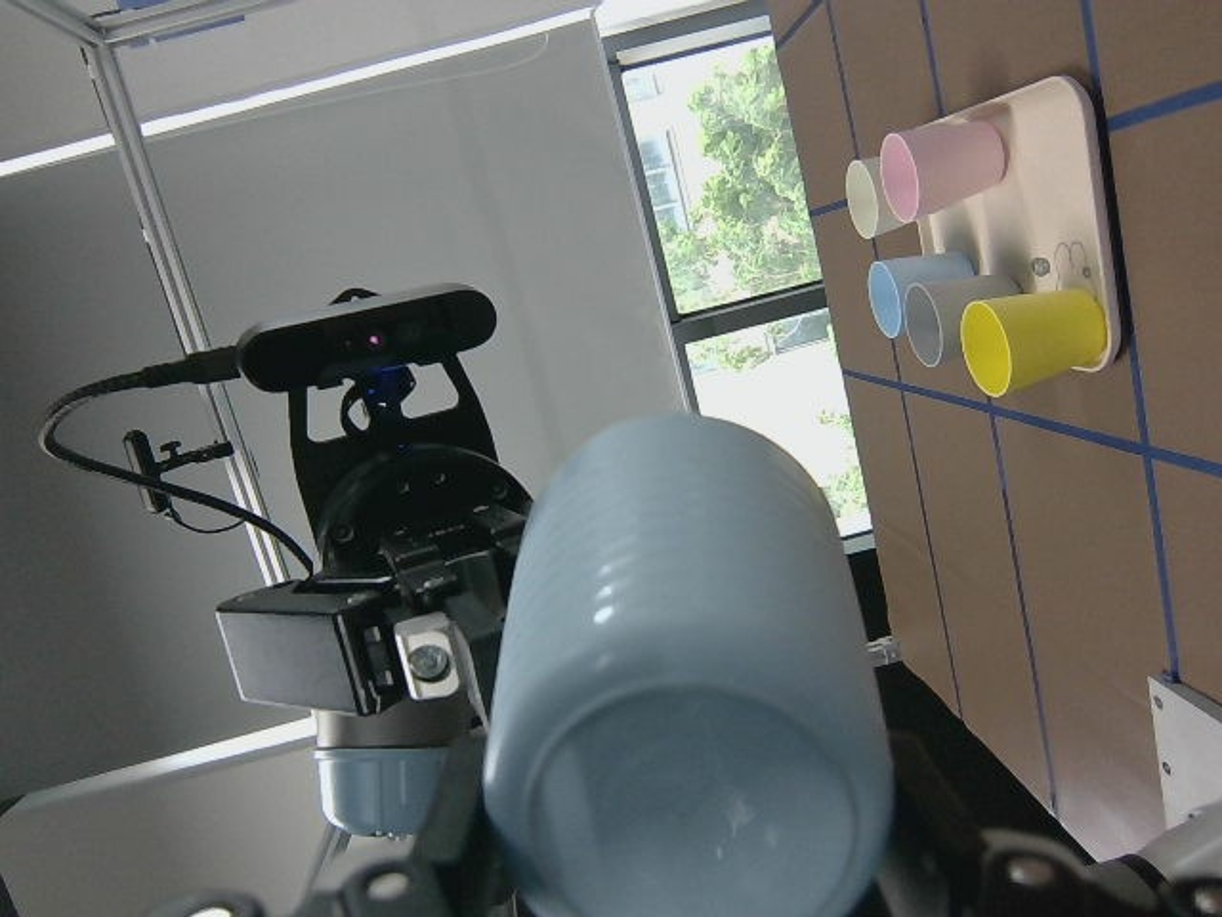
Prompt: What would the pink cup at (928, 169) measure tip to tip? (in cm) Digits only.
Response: 10.4

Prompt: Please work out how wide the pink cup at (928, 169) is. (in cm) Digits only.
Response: 6.6

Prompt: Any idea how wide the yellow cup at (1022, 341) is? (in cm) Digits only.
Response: 6.6

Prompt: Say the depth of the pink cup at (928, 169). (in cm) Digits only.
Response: 73.3

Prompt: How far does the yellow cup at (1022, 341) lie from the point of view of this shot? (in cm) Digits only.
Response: 65.0

